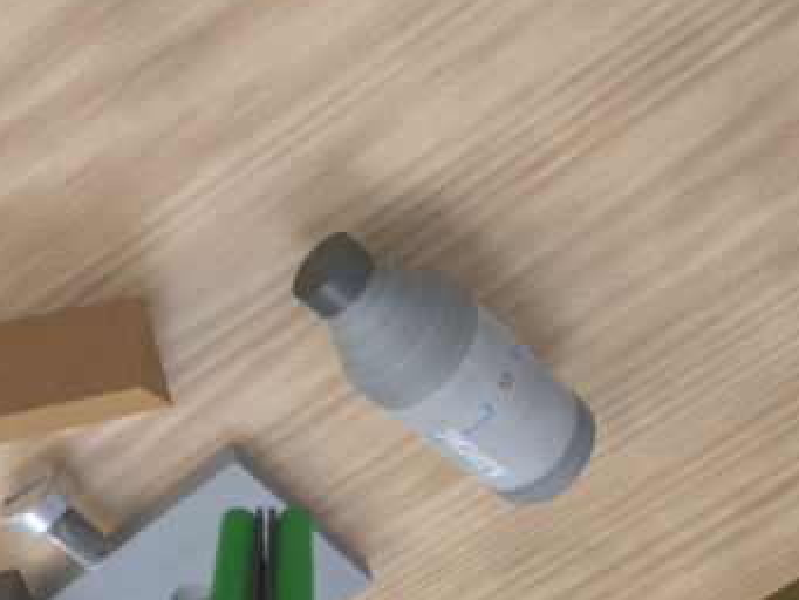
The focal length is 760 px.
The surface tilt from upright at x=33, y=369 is 0 degrees.
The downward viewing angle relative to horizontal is 59 degrees.
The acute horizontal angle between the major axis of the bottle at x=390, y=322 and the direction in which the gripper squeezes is 43 degrees.
